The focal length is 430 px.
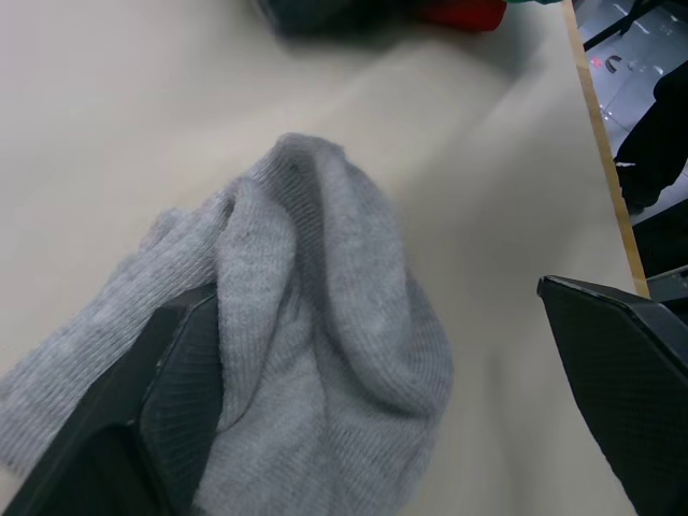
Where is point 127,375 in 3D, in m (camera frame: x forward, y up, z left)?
(0.061, -0.017, 0.031)

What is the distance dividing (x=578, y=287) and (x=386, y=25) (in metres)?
0.156

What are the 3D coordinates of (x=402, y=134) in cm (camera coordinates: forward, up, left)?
(16.4, 4.7, -2.2)

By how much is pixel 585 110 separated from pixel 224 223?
0.192 meters

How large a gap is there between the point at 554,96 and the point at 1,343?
230mm

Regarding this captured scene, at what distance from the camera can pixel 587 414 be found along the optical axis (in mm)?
81

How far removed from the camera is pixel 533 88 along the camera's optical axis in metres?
0.202

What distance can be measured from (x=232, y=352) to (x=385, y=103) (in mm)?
124

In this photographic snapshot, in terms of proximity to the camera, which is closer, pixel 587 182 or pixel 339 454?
pixel 339 454

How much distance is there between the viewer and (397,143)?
0.161 meters

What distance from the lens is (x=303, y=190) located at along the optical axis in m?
0.104

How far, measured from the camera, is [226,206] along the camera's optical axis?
0.337ft

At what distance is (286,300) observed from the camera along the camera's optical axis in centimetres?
9.6

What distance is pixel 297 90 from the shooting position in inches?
6.28

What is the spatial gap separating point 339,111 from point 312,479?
0.415 feet

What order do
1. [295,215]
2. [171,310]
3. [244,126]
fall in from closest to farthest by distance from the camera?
[171,310]
[295,215]
[244,126]

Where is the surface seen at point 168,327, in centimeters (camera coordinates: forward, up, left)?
(6.9, -1.1, 2.9)

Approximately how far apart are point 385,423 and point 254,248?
4.7 cm

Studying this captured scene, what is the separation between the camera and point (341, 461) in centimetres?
8.6

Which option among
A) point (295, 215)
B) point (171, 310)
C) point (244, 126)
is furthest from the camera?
point (244, 126)

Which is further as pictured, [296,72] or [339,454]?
[296,72]

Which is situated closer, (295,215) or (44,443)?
(44,443)

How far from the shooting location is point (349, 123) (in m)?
0.159
